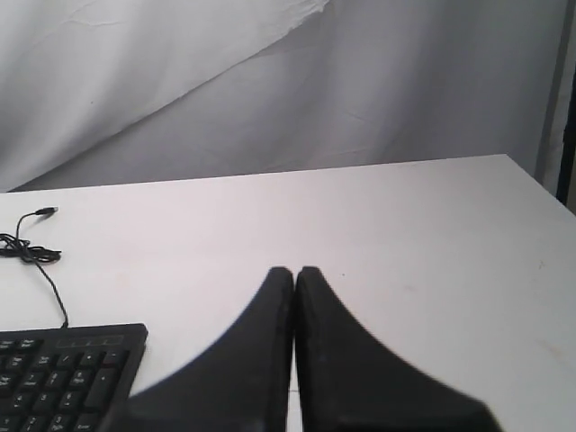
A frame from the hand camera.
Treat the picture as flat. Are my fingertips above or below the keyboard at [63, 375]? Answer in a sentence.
The fingertips appear above the keyboard at [63, 375] in the picture.
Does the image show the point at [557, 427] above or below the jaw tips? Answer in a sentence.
In the image, the point at [557, 427] is below the jaw tips.
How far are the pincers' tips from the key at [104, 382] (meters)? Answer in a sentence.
The straight-line distance between the gripper tips and the key at [104, 382] is 0.276 m.
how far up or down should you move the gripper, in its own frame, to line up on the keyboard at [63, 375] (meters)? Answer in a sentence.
The up/down move of the end effector in its own frame that lines it up with the keyboard at [63, 375] is 0.175 m down.
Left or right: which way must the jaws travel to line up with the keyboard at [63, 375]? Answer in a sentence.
The keyboard at [63, 375] lies to the gripper's left.
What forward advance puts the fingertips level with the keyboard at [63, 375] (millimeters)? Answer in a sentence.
The forward distance from the fingertips along the tool axis to the keyboard at [63, 375] is 177 mm.
